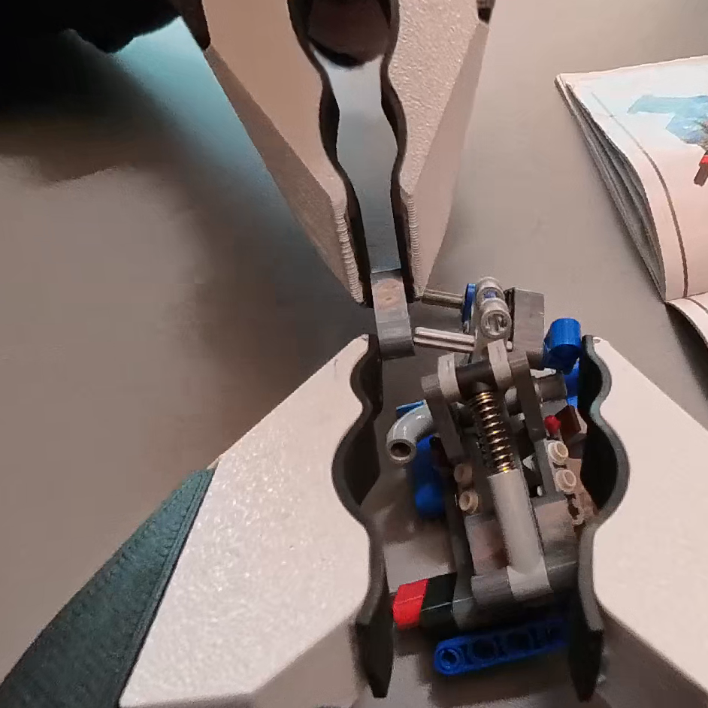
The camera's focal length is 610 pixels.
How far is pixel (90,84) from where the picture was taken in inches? 13.1 in from the camera.
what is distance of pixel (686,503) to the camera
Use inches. Approximately 3.0 in.
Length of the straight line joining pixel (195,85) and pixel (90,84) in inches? Straight line: 2.0 in.
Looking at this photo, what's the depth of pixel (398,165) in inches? Approximately 5.6 in.
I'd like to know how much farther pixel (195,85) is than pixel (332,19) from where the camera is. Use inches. 4.7 in behind.
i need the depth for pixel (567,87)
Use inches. I'd say 10.5 in.
